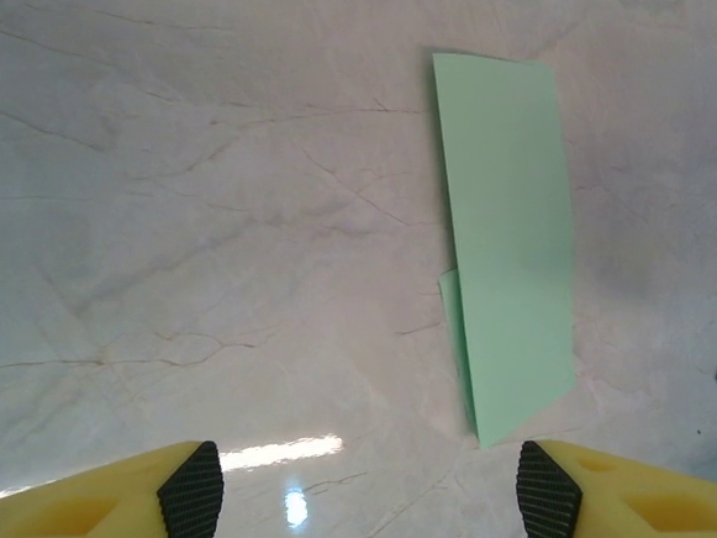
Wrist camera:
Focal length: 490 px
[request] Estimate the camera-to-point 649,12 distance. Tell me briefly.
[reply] The depth is 32.6 cm.
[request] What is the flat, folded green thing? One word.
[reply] Paper
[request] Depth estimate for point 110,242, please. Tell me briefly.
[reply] Around 15.5 cm.
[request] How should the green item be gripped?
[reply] Pinch it gently across its narrow width so it doesn't crumple.
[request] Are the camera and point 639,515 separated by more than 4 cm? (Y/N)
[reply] Y
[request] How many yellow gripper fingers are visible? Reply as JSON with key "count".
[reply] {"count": 2}
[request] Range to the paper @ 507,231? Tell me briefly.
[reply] It's 25.7 cm away.
